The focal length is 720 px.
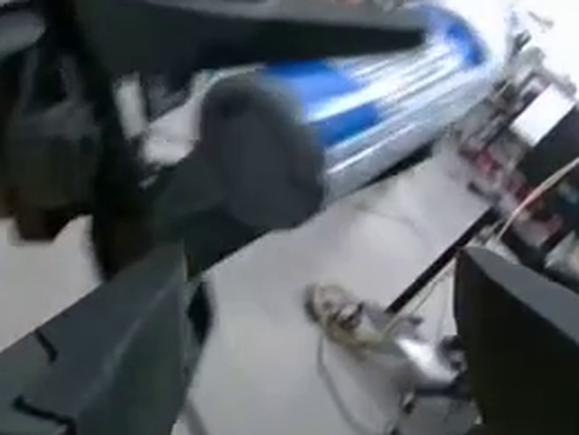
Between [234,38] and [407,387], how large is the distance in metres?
3.571

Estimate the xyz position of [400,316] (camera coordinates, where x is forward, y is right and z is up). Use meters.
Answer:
(3.841, 0.568, -0.503)

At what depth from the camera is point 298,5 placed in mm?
165

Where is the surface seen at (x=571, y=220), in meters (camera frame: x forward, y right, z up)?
(3.573, 1.359, -0.009)

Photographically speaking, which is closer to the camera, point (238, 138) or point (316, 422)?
point (238, 138)

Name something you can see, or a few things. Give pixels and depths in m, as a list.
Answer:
- bottle [378,92]: 0.158 m

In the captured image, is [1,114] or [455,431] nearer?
[1,114]

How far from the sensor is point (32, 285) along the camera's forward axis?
7.609 feet

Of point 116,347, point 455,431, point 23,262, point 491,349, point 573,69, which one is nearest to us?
point 116,347

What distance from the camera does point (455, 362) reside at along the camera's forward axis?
12.378 feet

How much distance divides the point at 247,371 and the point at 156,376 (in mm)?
2800

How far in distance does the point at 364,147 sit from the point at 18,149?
82 millimetres

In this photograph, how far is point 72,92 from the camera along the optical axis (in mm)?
171

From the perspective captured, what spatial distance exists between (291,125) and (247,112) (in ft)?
0.036

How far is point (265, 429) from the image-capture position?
2.634 m

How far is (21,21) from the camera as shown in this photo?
0.568 feet

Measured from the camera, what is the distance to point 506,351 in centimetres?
9.1

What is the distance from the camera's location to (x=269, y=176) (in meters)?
0.155
